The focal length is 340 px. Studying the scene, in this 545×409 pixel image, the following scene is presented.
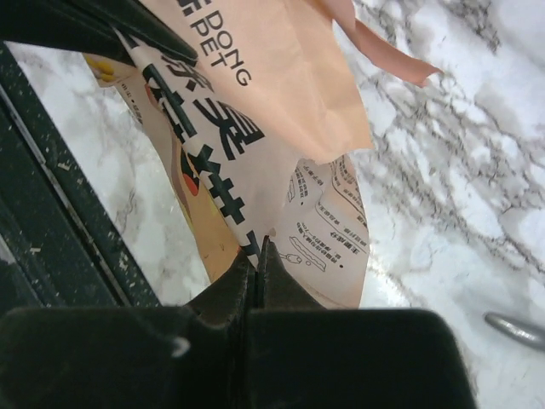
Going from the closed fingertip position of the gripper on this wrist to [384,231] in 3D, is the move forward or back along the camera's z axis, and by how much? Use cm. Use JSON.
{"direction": "forward", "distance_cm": 15.2}

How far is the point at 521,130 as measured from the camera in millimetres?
296

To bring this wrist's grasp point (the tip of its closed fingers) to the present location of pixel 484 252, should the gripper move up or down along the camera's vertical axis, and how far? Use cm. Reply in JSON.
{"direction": "down", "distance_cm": 2.2}

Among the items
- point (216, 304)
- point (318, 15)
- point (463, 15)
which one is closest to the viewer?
point (216, 304)

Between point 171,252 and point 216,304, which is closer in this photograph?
point 216,304

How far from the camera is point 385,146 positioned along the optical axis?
299 mm

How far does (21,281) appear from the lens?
309 mm

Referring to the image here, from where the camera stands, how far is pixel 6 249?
1.013 ft

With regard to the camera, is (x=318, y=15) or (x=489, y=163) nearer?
(x=318, y=15)

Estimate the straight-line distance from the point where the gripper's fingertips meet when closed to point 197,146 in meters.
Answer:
0.06

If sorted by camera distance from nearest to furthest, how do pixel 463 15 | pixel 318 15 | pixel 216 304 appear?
pixel 216 304, pixel 318 15, pixel 463 15

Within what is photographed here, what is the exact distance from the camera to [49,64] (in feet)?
1.00

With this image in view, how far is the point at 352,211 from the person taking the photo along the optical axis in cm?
18.8

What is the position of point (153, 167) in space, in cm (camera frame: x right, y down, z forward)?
(-11.1, -3.6, 30.6)

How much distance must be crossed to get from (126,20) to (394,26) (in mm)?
267

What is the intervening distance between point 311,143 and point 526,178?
0.25 meters

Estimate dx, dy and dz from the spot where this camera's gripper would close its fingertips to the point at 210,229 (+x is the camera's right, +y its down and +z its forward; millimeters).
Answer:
(-30, -6, 41)

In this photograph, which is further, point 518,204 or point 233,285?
point 518,204

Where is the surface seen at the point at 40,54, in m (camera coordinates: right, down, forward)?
(-0.217, -0.141, 0.306)

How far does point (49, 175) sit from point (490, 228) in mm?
410

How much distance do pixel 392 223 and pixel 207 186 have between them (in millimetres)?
233

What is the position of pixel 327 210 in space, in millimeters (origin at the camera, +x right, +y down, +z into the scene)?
(28, 2, 176)

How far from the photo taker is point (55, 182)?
31.2 centimetres

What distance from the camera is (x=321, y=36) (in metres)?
0.15

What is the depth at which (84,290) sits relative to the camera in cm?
31.1

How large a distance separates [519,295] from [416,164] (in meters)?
0.15

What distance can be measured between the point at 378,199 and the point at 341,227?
0.451 ft
